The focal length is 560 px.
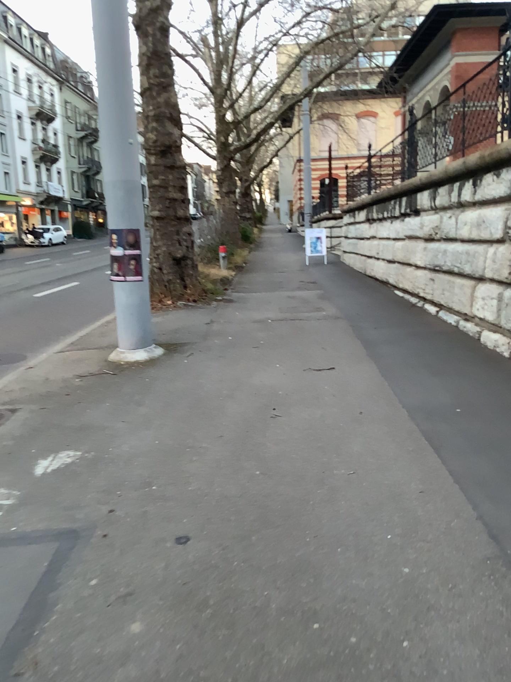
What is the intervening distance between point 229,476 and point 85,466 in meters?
0.99

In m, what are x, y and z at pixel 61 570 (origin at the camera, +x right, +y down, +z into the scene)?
(-0.90, 1.10, 2.61)

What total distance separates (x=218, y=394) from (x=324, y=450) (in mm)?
1436

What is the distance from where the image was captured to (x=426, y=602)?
2.24 meters

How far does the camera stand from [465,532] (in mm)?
2688

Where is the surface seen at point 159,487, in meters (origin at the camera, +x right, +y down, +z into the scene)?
(-0.56, 0.91, 3.34)

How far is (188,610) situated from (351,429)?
80.4 inches

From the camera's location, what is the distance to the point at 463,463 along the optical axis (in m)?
3.38

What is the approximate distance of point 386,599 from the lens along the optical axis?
7.43ft

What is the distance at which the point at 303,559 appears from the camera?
2564mm

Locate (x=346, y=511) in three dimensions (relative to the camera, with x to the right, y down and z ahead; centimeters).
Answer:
(48, 94, 296)

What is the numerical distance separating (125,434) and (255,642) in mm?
2335

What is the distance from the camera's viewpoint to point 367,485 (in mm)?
3221

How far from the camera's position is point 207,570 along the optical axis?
2.53m

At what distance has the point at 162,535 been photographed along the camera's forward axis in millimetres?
2836

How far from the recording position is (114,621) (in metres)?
2.25

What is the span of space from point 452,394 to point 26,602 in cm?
343
